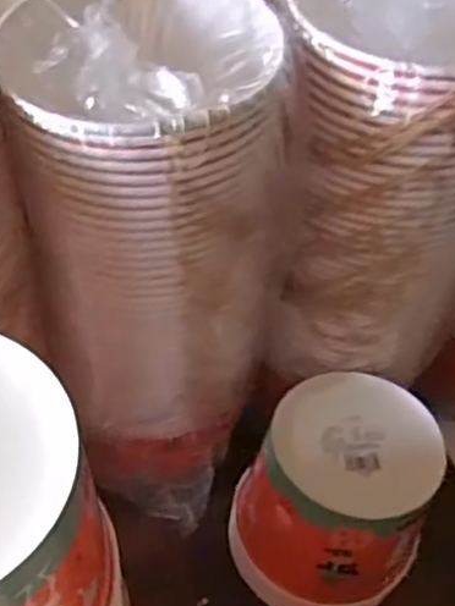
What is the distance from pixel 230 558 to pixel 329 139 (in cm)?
39.7

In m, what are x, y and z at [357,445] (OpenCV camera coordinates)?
(0.101, 0.112, 0.576)

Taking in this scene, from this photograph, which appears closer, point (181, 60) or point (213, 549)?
point (181, 60)

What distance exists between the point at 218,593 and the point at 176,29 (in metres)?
0.47

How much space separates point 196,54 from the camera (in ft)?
1.48

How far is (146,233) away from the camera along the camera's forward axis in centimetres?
42.7

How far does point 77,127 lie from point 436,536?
0.53 metres

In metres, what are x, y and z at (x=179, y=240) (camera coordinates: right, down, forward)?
(-0.029, -0.037, 0.432)

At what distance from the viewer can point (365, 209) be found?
486 millimetres

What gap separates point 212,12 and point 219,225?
0.13 meters

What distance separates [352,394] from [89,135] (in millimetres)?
324

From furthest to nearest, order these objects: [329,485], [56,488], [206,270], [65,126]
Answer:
[329,485], [206,270], [65,126], [56,488]

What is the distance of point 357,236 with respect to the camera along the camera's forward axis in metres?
0.51

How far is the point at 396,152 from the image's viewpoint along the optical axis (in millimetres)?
451

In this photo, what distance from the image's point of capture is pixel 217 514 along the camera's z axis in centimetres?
67.9

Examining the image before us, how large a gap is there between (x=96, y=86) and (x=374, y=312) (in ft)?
0.92

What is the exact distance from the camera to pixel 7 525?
26.4 cm

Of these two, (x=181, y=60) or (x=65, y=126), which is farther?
(x=181, y=60)

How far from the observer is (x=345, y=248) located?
51.9 centimetres

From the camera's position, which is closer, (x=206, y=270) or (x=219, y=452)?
(x=206, y=270)

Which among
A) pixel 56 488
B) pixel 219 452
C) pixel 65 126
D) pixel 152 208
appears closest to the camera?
pixel 56 488

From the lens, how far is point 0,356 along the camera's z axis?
309 mm

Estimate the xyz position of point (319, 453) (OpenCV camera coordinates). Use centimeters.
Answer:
(7.1, 11.7, 56.7)
